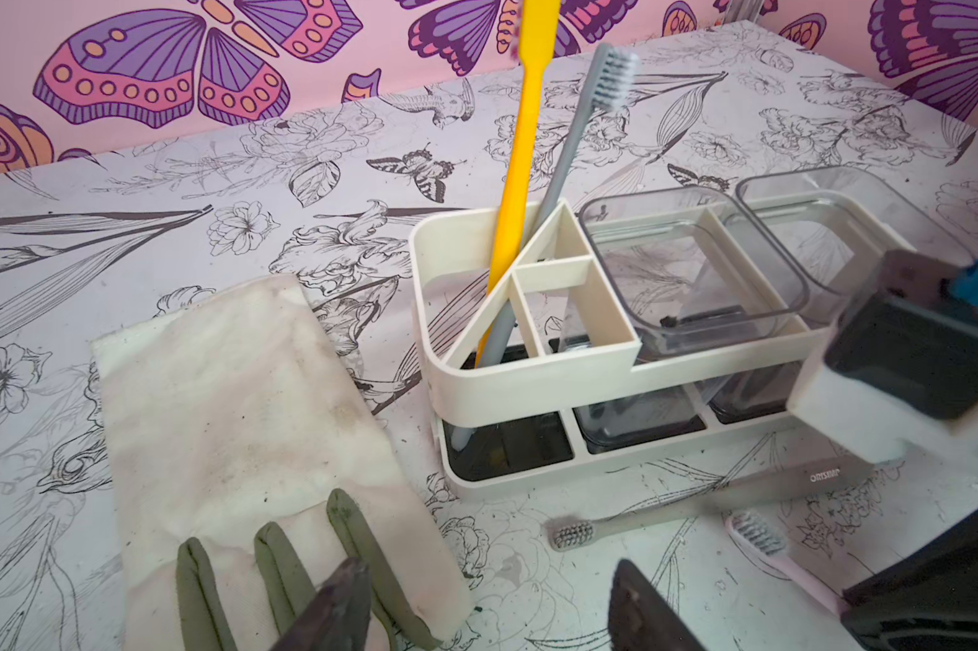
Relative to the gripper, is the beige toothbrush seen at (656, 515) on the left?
No

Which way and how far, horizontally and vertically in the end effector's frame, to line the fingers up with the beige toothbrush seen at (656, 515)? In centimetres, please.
The gripper should go 8.5 centimetres to the right and 8.1 centimetres down.

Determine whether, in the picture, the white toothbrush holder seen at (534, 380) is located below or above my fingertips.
The white toothbrush holder seen at (534, 380) appears above the fingertips in the picture.

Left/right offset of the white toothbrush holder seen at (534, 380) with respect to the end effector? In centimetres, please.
1.4 centimetres to the right, more or less.

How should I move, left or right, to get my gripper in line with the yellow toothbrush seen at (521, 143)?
Right.

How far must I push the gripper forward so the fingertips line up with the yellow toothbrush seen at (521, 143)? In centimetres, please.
11.3 centimetres forward.

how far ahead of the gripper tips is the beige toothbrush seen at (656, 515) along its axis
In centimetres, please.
Roughly 9.2 centimetres.

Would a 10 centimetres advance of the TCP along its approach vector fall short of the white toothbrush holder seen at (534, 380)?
No

